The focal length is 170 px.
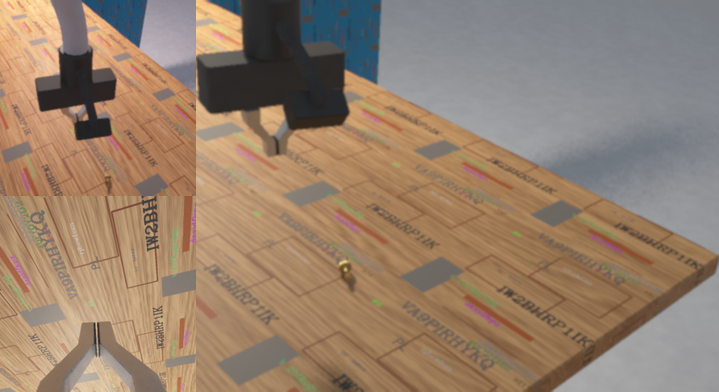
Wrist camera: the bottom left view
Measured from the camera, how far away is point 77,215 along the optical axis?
0.192m

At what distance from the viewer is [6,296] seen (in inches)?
10.13

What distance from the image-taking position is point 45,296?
26.0 cm

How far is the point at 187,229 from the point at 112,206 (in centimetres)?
9.5

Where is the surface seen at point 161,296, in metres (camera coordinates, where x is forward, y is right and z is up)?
(0.271, 0.099, -0.004)

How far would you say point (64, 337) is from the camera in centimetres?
32.3

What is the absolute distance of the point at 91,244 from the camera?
213 mm

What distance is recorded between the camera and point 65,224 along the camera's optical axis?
0.198m

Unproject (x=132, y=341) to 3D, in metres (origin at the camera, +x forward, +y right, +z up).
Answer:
(0.339, 0.067, -0.092)

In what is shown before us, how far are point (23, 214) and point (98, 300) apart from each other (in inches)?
5.93

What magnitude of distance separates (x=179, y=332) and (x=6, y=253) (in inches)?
12.33

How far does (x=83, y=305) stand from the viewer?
27.5 cm

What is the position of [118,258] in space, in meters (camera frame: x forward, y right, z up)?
(0.227, 0.026, 0.046)

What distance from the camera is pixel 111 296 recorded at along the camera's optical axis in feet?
0.875

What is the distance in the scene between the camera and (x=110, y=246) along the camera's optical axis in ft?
0.709
